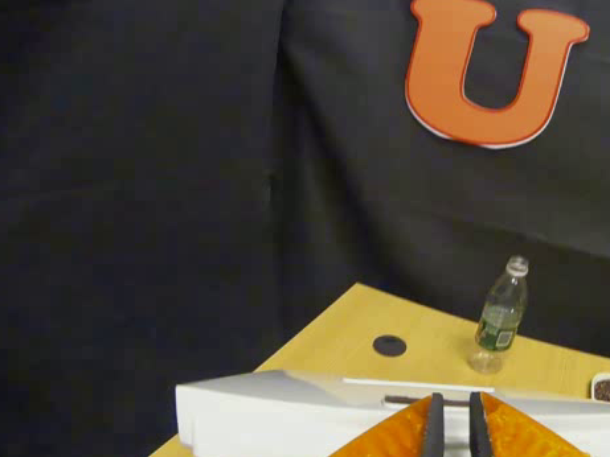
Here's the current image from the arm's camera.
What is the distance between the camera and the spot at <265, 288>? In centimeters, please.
~99 cm

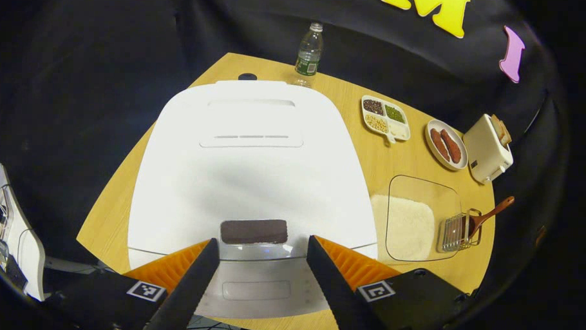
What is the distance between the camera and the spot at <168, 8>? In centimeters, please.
~41 cm

